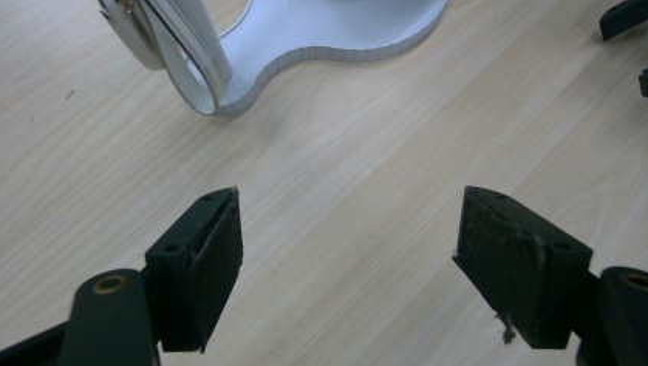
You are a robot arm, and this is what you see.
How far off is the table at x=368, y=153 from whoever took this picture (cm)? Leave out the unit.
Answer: 25
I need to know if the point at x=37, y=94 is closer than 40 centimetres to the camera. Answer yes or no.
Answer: yes
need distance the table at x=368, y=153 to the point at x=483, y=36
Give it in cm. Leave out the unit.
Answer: 15
